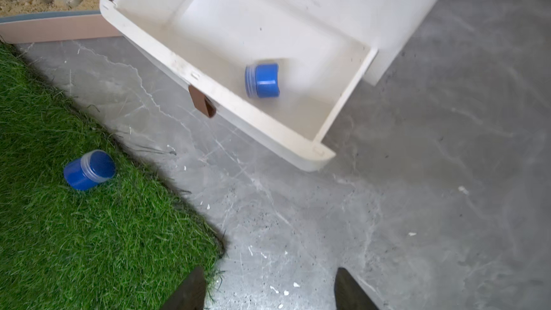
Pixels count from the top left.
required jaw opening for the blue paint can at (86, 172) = 33 mm
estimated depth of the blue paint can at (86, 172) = 234 mm
